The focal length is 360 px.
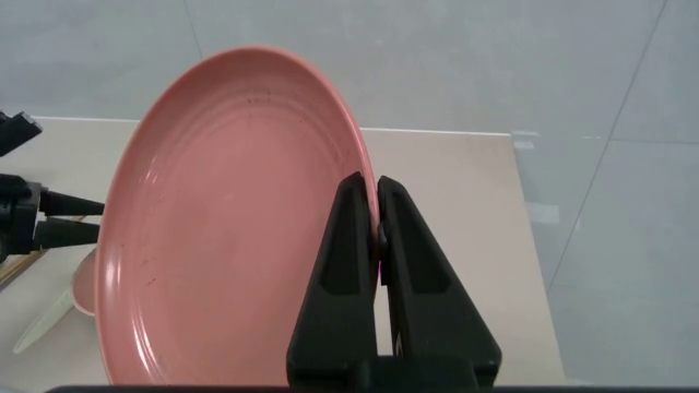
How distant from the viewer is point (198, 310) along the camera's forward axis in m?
0.181

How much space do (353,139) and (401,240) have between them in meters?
0.049

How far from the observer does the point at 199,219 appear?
0.189 m

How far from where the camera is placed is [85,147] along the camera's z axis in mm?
774

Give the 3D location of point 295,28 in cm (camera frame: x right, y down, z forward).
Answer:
(-8.8, -30.8, 63.7)

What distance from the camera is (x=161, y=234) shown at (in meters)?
0.199

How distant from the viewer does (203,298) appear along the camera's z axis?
0.593ft

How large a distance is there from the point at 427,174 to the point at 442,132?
14.5 cm

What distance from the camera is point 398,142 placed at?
66.4 cm

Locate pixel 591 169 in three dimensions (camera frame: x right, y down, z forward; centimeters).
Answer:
(45.7, -5.5, 64.8)

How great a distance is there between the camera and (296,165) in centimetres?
16.2

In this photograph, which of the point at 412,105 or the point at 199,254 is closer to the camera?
the point at 199,254

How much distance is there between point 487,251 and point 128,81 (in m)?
0.838

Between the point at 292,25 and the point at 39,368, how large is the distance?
1.955ft

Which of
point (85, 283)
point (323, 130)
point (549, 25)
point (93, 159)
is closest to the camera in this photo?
point (323, 130)

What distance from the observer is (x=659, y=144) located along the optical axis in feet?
1.935

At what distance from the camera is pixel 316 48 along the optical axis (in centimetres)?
64.8

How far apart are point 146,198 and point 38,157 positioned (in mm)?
804

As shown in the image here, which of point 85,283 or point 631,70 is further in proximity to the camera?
point 631,70

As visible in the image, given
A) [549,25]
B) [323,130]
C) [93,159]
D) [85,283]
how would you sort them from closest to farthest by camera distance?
[323,130] < [85,283] < [549,25] < [93,159]

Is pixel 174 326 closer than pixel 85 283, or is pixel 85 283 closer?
pixel 174 326

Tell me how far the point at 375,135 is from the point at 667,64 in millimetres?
461

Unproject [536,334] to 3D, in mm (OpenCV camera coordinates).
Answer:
(183, 129, 334)
